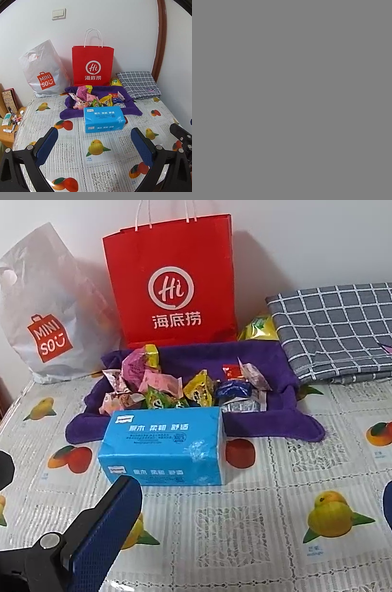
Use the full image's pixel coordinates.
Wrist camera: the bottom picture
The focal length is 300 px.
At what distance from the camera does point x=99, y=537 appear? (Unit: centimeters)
The depth of point x=99, y=537 is 8.2 centimeters.
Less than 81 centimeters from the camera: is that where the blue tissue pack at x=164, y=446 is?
Yes.
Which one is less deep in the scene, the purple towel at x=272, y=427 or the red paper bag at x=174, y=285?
The purple towel at x=272, y=427 and the red paper bag at x=174, y=285 differ in depth, and the closer of them is the purple towel.
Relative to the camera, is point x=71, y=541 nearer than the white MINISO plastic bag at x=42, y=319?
Yes.
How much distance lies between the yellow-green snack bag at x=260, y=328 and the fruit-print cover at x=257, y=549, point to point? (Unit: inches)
The vector from the yellow-green snack bag at x=260, y=328 to the fruit-print cover at x=257, y=549 has a length of 16.4 inches.
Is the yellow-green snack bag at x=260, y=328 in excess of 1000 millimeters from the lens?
No.
